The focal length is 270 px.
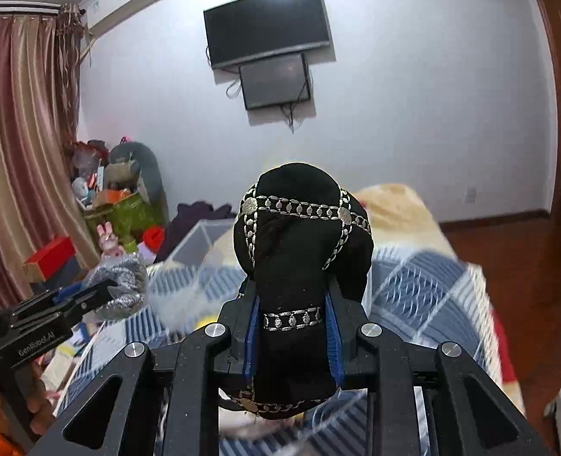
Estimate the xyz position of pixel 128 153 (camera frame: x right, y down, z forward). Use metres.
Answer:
(-1.098, -0.519, 1.637)

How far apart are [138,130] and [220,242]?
1.749m

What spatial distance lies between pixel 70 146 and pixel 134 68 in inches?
31.49

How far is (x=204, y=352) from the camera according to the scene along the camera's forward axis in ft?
0.225

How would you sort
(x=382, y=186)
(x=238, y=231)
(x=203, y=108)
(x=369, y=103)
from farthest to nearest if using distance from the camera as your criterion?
(x=203, y=108) > (x=369, y=103) > (x=382, y=186) > (x=238, y=231)

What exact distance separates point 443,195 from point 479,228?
1.366ft

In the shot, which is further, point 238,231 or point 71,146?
point 71,146

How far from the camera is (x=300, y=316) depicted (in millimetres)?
97

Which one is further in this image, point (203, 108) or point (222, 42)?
point (203, 108)

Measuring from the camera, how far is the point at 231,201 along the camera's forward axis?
71.09 inches

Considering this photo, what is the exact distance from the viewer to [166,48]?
4.560ft

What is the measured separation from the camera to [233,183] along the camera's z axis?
1.746 metres

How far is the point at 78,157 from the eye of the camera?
5.184ft

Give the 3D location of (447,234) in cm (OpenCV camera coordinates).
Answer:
(115.5, 5.8, 158.6)

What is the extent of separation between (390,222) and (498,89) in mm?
1443

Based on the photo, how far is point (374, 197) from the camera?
83.9 centimetres

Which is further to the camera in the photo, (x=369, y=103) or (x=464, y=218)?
(x=464, y=218)

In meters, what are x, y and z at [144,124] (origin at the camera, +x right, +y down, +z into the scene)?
(-0.994, -0.740, 1.648)

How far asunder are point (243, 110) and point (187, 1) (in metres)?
0.938

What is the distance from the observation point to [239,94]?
148.2cm

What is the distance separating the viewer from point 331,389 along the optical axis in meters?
0.097

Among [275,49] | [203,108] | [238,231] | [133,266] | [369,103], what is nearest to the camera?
[238,231]

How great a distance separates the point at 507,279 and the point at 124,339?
5.526 ft
